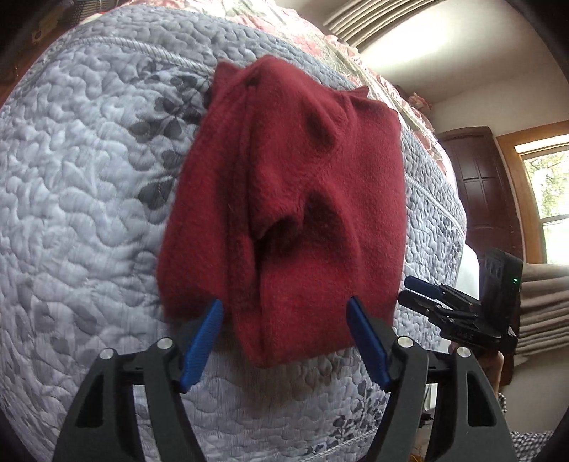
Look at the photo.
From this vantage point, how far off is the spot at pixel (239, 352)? 0.16 meters
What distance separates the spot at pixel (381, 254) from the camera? 0.18 meters
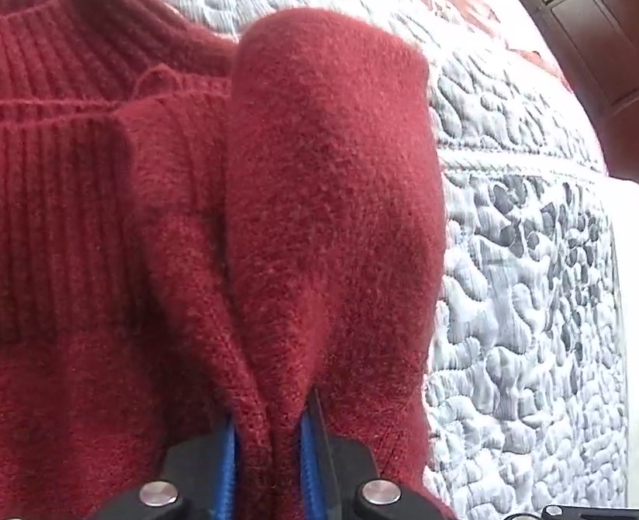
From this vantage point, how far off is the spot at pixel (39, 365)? 0.11 meters
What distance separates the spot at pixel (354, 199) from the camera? 0.12 meters
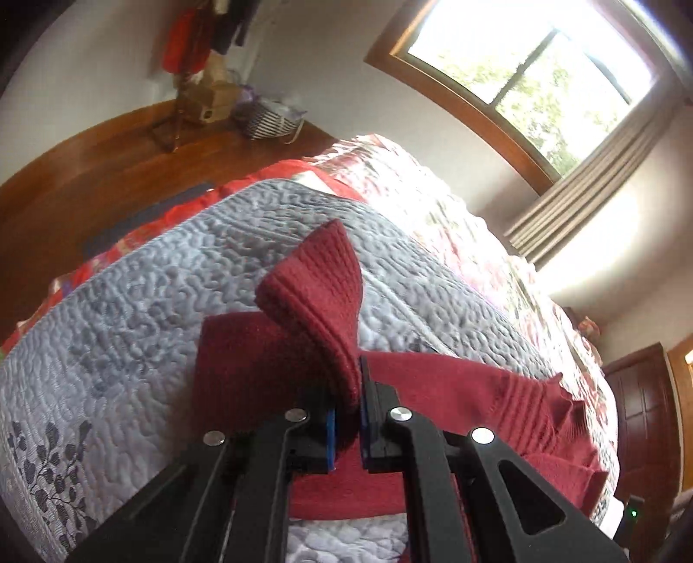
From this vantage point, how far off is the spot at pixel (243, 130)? 1.56 meters
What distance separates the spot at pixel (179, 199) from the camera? 1.08 meters
